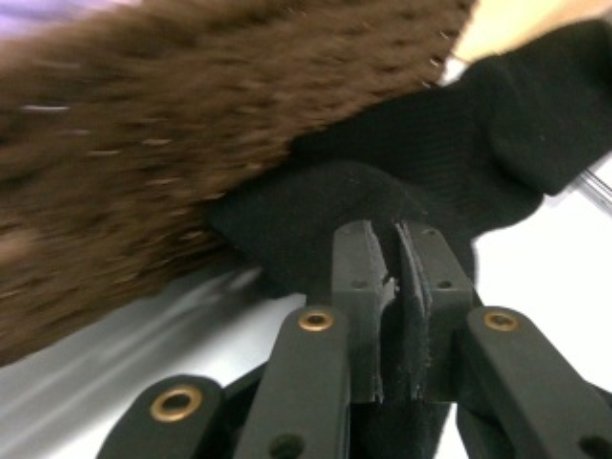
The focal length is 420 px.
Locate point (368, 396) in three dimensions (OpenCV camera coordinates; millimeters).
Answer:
(11, 30, 74)

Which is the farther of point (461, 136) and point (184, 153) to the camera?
point (461, 136)

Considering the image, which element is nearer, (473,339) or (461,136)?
(473,339)

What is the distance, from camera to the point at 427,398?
78 millimetres

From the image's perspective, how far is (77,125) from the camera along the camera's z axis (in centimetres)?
8.5

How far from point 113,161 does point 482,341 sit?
87mm

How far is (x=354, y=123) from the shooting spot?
0.154 m

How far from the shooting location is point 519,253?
0.621ft

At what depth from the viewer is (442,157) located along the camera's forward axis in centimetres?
17.1

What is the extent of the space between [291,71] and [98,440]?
0.440ft

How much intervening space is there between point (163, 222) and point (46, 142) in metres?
0.058

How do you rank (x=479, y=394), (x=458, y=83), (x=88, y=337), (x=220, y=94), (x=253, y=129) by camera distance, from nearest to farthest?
(x=479, y=394) → (x=220, y=94) → (x=253, y=129) → (x=88, y=337) → (x=458, y=83)

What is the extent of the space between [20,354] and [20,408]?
1.7 centimetres

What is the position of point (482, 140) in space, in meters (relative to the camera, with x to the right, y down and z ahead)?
(0.082, -0.041, 0.185)

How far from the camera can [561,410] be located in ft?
0.161

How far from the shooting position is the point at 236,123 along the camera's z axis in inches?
4.62

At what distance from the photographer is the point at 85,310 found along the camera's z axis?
148 mm
